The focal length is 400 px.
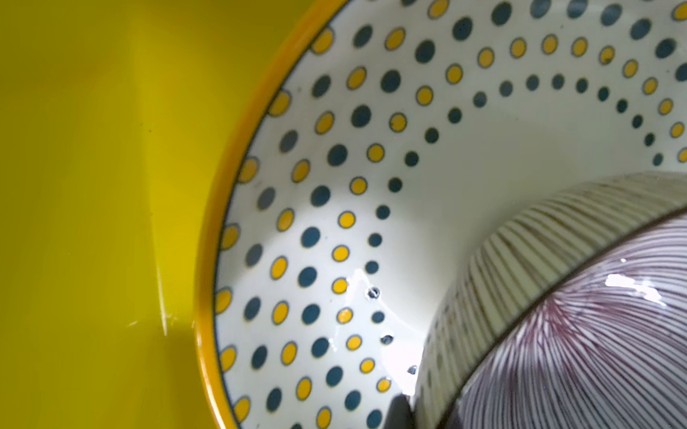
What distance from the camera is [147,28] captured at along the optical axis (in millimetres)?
133

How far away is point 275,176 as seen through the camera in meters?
0.101

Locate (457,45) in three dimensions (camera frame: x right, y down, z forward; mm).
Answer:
(32, -44, 107)

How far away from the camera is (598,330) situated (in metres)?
0.126

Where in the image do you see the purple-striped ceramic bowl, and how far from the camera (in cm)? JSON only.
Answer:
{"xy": [646, 362], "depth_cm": 11.9}

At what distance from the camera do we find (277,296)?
0.396 ft

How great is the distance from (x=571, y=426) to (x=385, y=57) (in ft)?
0.404

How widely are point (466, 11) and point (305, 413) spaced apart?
12.0cm

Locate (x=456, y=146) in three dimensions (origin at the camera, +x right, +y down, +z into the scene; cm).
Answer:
(3.5, -2.0, 12.0)

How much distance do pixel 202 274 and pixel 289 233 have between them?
0.083 ft

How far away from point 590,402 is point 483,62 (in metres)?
0.109

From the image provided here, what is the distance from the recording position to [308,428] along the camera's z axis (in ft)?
0.438

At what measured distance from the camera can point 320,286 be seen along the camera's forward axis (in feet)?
0.427

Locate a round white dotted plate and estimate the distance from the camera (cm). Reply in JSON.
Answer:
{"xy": [470, 163], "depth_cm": 12.3}

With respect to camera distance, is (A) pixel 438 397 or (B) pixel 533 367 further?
(B) pixel 533 367

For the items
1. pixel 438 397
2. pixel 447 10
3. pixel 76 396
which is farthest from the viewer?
pixel 76 396

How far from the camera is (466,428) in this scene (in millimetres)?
119

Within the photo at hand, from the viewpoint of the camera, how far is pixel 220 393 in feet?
0.358
